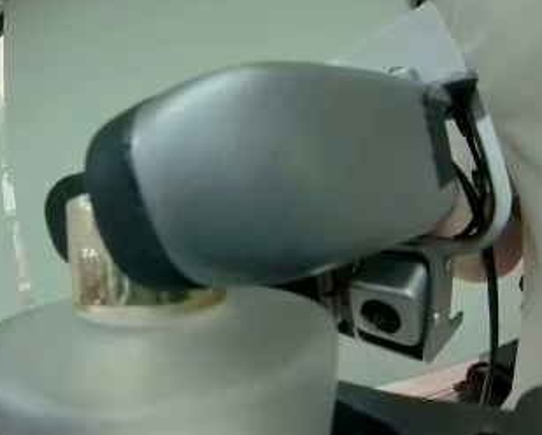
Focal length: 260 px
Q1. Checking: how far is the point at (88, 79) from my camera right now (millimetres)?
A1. 730 millimetres

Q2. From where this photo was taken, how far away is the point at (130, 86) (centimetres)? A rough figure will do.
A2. 75 centimetres

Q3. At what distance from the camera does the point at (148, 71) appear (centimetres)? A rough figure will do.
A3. 76 centimetres

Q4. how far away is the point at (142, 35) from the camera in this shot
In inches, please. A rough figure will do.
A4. 30 inches

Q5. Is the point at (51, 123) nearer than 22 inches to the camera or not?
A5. no

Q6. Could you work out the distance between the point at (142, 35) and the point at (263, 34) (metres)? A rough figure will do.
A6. 0.41 metres

